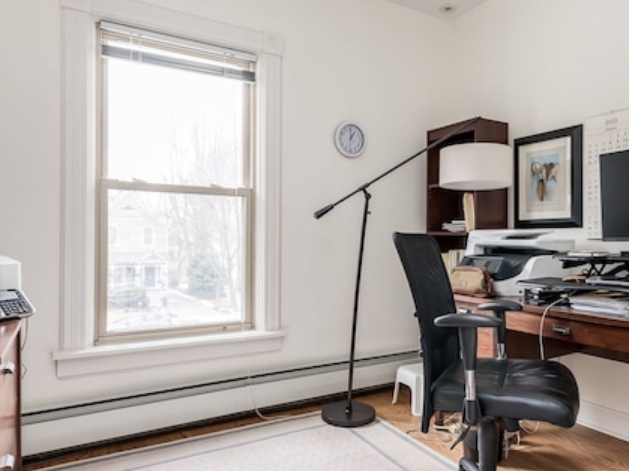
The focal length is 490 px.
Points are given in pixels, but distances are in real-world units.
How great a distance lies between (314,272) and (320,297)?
0.17 metres

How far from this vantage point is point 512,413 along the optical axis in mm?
1455

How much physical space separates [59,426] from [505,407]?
206 centimetres

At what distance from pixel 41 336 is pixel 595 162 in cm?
288

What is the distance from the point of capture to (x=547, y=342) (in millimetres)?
2268

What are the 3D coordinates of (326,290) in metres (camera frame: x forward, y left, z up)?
(3.09, -0.08, -0.35)

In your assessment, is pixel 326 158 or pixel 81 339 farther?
pixel 326 158

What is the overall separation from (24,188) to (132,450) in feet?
4.35

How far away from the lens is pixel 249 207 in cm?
293

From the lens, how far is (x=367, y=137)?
10.6 ft

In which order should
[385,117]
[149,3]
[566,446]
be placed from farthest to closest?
1. [385,117]
2. [149,3]
3. [566,446]

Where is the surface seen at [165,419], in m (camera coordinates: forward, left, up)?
(2.63, 0.77, -0.97)

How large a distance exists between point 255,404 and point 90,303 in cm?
104

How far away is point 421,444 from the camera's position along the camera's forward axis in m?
2.34

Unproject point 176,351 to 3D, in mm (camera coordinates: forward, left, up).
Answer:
(2663, 719, -618)

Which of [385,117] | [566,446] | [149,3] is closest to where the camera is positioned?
[566,446]

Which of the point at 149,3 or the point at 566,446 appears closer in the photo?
the point at 566,446

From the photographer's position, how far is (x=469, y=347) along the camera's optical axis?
58.4 inches

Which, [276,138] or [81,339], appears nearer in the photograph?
[81,339]

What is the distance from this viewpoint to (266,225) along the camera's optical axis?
290 centimetres

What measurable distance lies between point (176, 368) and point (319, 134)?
1.59 m

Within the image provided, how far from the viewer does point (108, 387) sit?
99.8 inches

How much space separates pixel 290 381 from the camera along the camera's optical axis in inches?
116
